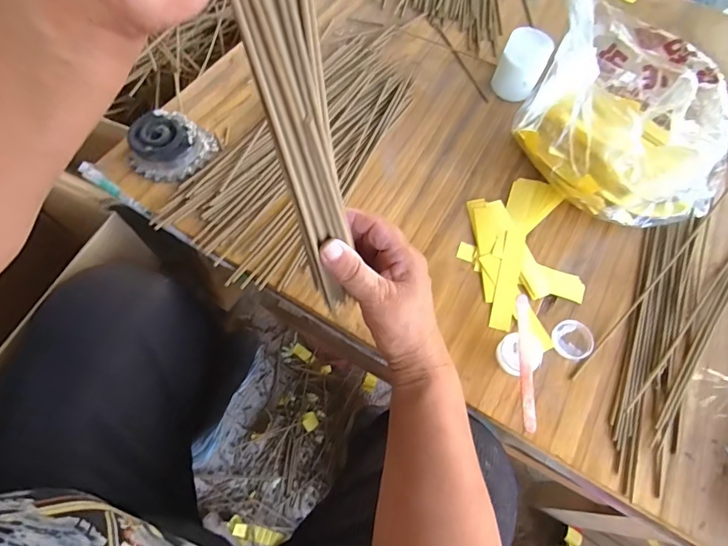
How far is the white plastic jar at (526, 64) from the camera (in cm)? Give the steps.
Opposite edges: (538, 29), (505, 100)
Real span ≈ 10.1 cm
Apparent span = sqrt((538 - 505)^2 + (100 - 29)^2) = 78 px
Focal length ≈ 410 px
Depth = focal length * real span / apparent span = 410 * 10.1 / 78 = 53.1 cm
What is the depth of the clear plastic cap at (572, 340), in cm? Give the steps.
Opposite edges: (551, 340), (594, 340)
Real span ≈ 4.2 cm
Apparent span = 594 - 551 = 43 px
Depth = focal length * real span / apparent span = 410 * 4.2 / 43 = 40.0 cm
